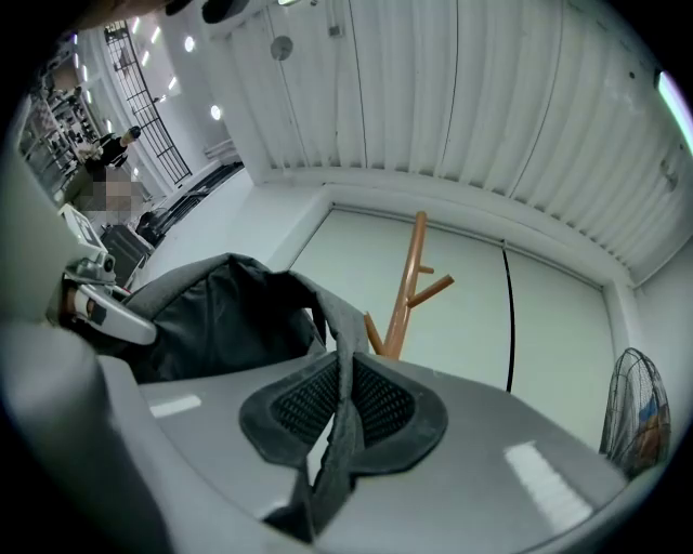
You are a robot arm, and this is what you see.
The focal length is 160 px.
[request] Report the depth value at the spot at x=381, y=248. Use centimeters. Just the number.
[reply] 130.6
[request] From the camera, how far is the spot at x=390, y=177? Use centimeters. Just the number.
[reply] 137.7
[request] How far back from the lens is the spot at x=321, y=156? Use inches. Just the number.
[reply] 61.5
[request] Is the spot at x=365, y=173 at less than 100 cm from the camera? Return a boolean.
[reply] False
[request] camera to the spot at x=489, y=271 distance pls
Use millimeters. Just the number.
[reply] 1052
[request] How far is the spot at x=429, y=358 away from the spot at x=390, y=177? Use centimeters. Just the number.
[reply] 149.2
